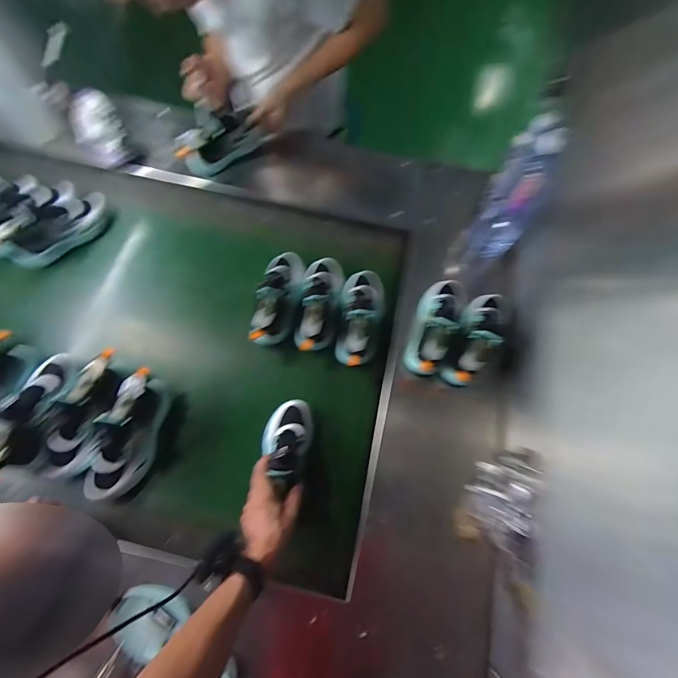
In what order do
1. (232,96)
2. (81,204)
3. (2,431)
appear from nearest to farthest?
(2,431) → (81,204) → (232,96)

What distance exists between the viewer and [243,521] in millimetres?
553

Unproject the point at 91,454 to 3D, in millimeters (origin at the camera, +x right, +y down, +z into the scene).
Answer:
(-464, 215, 648)

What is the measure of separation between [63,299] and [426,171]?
0.923 m

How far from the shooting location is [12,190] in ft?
2.454

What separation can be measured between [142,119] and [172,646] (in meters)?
1.148

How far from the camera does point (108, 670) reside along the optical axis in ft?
1.711

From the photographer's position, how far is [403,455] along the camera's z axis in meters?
0.673

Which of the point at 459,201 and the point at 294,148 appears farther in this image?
the point at 294,148

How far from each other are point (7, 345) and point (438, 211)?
0.990 metres

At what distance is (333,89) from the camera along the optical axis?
94.0 centimetres

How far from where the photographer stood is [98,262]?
2.770ft

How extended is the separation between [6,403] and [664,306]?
1194 mm

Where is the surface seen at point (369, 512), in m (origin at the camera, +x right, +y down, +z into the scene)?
(0.056, 0.317, 0.633)

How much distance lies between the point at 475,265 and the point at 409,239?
192 mm

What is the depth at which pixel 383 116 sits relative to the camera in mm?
944

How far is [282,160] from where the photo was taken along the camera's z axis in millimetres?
1000

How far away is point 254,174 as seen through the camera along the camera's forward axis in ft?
3.228

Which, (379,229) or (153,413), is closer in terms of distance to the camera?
(153,413)

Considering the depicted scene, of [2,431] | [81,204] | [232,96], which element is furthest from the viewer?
[232,96]

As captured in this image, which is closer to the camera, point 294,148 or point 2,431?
point 2,431

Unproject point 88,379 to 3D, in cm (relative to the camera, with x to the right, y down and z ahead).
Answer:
(-45.6, 7.3, 62.9)

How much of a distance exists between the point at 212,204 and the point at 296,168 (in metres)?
0.317
